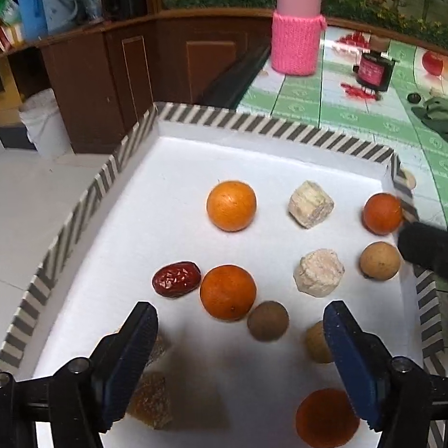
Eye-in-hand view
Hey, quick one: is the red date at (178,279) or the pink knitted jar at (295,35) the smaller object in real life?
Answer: the red date
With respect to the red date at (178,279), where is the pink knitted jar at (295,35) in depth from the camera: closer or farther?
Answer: farther
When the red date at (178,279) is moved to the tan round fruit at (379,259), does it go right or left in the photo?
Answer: right
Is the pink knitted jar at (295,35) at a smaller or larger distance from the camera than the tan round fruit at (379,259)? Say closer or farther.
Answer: farther
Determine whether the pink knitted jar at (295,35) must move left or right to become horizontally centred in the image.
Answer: left
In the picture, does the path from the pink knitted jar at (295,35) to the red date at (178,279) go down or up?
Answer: down
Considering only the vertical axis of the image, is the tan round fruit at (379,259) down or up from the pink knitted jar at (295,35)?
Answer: down
